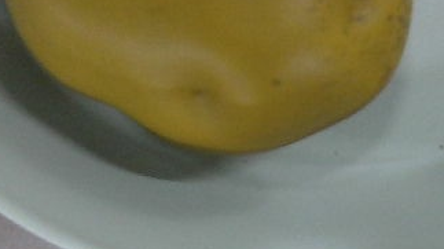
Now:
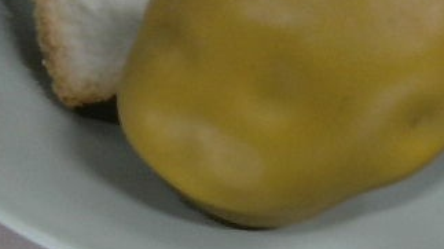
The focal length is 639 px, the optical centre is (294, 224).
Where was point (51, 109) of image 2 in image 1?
hidden
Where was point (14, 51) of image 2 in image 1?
out of view
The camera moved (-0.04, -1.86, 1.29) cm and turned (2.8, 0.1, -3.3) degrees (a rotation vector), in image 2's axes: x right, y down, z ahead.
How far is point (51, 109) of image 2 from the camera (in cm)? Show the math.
Match in image 1: hidden, so can't triangulate
Depth ≈ 15.3 cm
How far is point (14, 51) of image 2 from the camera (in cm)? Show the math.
Match in image 1: out of view, so can't triangulate
Depth ≈ 15.4 cm
